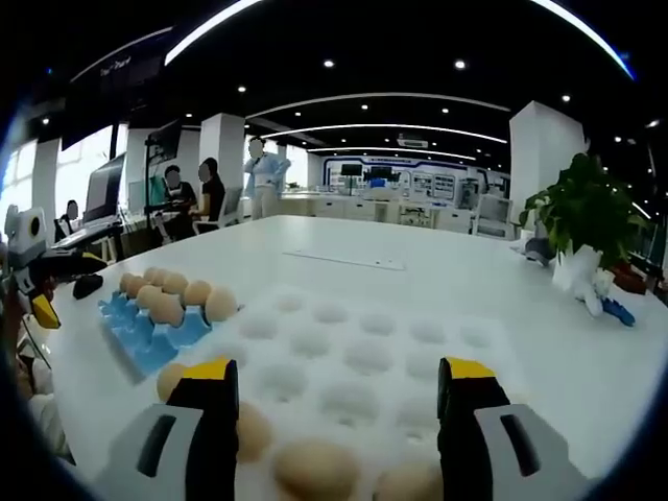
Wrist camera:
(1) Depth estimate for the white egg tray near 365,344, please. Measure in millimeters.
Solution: 189 mm
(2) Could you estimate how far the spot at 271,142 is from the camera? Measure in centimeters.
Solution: 551.9 cm
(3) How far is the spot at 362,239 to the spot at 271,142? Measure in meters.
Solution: 6.146 m
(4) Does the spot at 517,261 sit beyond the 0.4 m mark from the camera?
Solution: yes
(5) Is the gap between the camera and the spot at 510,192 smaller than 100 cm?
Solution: no
